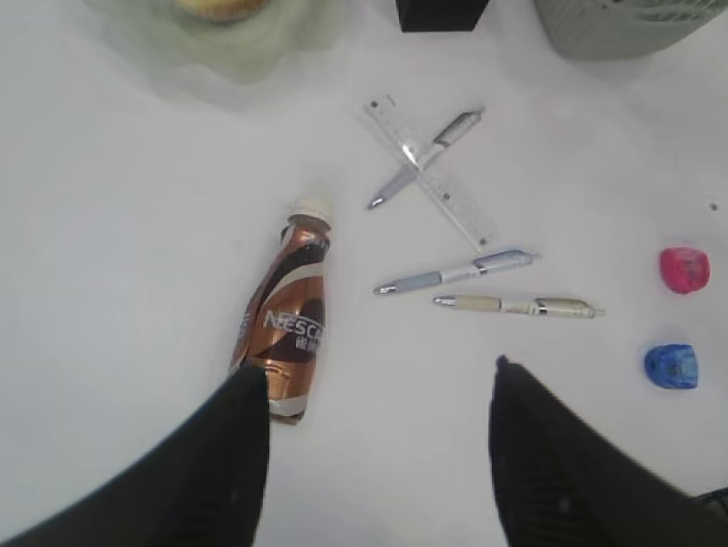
Depth to the coffee near column 290, row 320, please. Answer: Approximately 41.0 cm.
Depth to the point at column 151, row 197, please. Answer: Approximately 47.2 cm.
Depth to the point at column 329, row 204, please. Answer: Approximately 46.3 cm.
Depth to the point at column 220, row 63, please. Answer: Approximately 50.7 cm.
Depth to the point at column 274, row 15, please. Answer: Approximately 52.4 cm.
Depth to the point at column 505, row 92, please. Answer: Approximately 55.5 cm.
What's the camera depth reading for the point at column 620, row 105? Answer: Maybe 57.5 cm.
I need to know if the point at column 538, row 185 is closer than 40 cm to the camera. Answer yes or no. Answer: No
